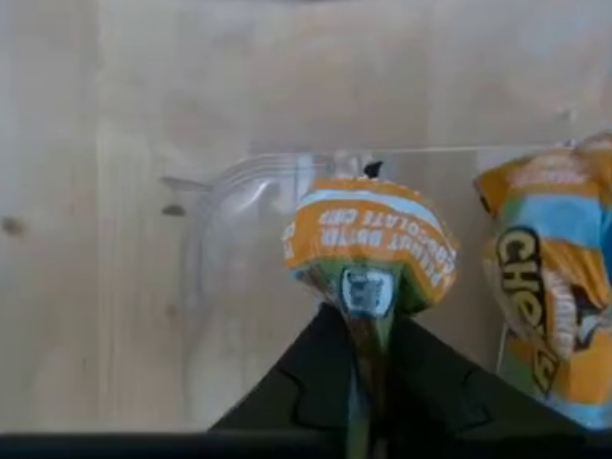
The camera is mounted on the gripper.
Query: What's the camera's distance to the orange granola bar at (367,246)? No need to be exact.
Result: About 9 centimetres.
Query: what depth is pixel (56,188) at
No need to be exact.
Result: About 15 centimetres.
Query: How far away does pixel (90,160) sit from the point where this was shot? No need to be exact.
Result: About 15 centimetres.
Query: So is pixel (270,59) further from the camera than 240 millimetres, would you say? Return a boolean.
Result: False
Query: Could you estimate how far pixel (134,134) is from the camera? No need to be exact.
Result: About 15 centimetres.
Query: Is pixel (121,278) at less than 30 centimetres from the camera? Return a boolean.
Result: True
